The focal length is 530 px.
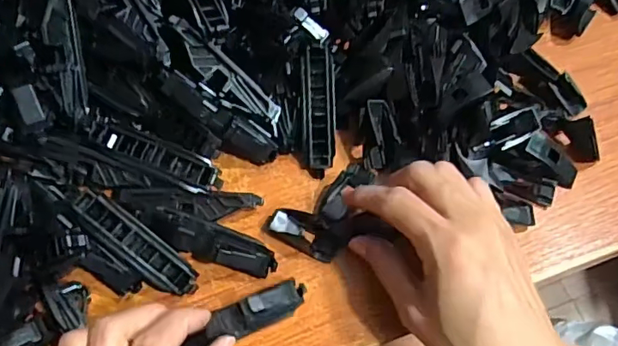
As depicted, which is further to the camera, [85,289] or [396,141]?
[396,141]

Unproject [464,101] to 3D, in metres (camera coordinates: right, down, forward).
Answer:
(0.092, -0.042, 0.315)

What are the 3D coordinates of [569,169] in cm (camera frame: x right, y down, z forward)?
(16.2, -0.2, 33.1)

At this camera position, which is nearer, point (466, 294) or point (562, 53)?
point (466, 294)

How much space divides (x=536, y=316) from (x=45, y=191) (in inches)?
9.91

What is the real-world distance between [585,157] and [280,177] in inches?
7.62

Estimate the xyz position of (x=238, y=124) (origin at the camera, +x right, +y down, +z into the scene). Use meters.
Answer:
(-0.041, -0.028, 0.311)

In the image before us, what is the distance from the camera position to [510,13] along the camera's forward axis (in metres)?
0.357

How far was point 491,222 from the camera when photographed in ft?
0.827

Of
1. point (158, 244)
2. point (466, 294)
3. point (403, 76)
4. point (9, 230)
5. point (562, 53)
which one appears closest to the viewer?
point (466, 294)

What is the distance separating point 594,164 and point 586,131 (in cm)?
2.2

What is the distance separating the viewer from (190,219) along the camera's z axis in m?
0.295

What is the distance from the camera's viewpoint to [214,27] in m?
0.293

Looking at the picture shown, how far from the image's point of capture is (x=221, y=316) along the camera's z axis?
0.918 feet

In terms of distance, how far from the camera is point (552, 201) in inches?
12.73

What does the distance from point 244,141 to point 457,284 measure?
0.144m

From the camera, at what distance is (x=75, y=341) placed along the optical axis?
0.238m

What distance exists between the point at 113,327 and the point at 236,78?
5.80 inches

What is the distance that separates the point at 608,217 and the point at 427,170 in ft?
0.447

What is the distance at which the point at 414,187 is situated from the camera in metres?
0.272

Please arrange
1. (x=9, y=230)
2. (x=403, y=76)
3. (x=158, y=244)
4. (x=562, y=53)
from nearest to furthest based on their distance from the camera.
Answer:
(x=9, y=230), (x=158, y=244), (x=403, y=76), (x=562, y=53)

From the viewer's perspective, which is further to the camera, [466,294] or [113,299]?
[113,299]

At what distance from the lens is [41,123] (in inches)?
11.07
